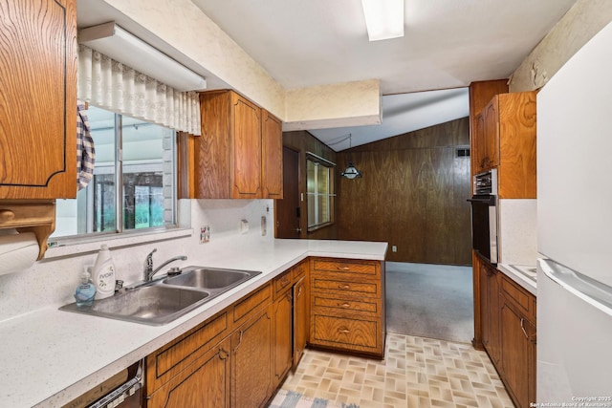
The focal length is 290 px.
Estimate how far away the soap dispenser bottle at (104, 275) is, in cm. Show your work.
Edges: (102, 244), (105, 298)
Physical size ≈ 24.1 cm
Size in pixels = √((105 - 102)² + (298 - 244)²) = 54 px
Depth = focal length · physical size / size in pixels = 290 · 24.1 / 54 = 129.4 cm
